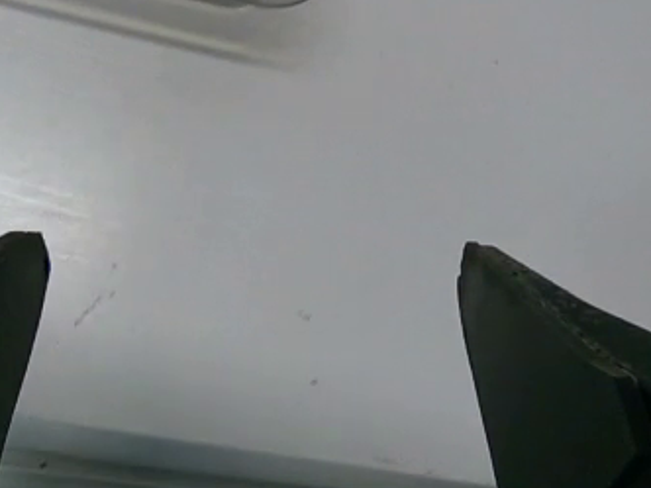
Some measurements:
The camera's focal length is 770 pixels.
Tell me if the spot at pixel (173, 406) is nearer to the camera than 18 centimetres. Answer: No
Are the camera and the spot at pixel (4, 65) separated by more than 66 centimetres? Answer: No
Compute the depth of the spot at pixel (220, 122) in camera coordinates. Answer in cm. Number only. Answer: 46.3
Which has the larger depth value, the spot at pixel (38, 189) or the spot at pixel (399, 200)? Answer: spot at pixel (399, 200)
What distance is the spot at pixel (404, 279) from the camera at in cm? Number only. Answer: 50.1
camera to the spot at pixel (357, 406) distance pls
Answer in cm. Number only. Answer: 48.7
